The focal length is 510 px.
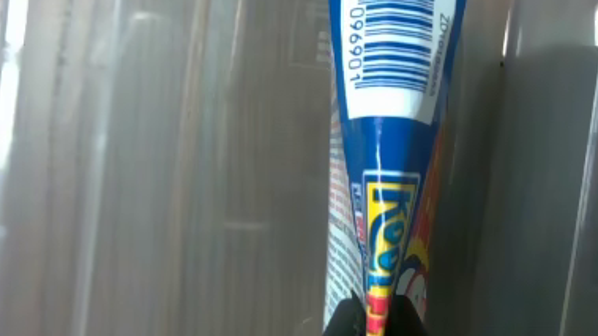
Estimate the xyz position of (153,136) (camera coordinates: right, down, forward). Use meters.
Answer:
(-0.052, -0.012, 0.196)

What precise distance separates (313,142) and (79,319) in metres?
0.11

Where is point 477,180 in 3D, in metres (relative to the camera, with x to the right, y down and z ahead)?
(0.069, 0.005, 0.191)

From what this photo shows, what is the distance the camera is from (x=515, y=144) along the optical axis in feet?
0.62

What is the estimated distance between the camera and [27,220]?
0.20m

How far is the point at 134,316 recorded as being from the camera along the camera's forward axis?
0.665ft

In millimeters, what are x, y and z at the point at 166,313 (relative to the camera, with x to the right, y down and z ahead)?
(-48, 54, 202)

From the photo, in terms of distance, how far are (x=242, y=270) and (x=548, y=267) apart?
0.393 ft

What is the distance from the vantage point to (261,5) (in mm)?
190

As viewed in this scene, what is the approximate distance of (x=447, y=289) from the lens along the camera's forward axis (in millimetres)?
195

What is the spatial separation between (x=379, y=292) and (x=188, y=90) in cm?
13.7

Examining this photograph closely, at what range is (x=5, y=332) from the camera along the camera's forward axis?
20.6 cm

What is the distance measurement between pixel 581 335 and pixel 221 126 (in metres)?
0.16

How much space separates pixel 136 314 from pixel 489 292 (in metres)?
0.14

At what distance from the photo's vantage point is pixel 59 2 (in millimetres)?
194

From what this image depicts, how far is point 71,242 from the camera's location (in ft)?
0.66

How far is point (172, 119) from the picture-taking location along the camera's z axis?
0.20 meters

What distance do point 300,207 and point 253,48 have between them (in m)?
0.06
